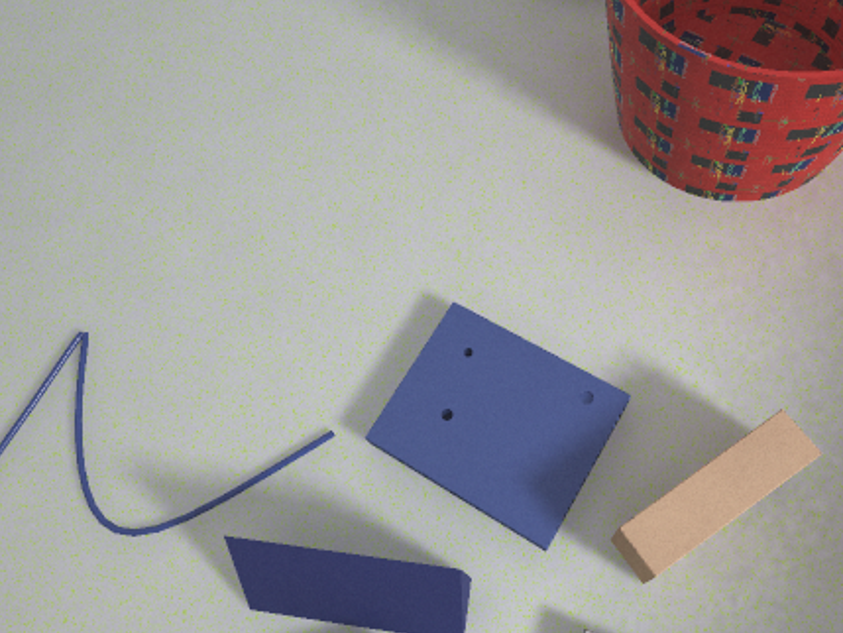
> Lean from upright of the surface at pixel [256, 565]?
29 degrees
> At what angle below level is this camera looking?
66 degrees
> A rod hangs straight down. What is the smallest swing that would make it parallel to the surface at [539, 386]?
90 degrees
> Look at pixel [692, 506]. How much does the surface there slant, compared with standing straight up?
90 degrees
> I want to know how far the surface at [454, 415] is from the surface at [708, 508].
19 cm
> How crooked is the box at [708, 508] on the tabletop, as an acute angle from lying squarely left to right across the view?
33 degrees
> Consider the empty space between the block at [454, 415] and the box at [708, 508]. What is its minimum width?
3 cm
